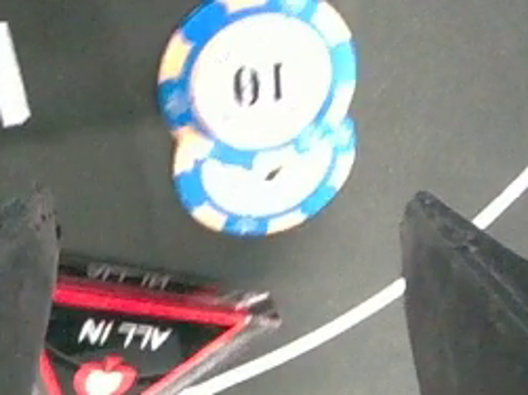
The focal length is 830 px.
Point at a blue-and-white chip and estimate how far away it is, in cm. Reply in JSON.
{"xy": [259, 64], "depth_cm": 16.7}
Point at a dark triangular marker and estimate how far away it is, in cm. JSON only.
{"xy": [133, 333], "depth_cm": 19.2}
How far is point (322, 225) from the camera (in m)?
0.198
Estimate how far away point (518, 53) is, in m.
0.184
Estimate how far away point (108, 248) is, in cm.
18.7
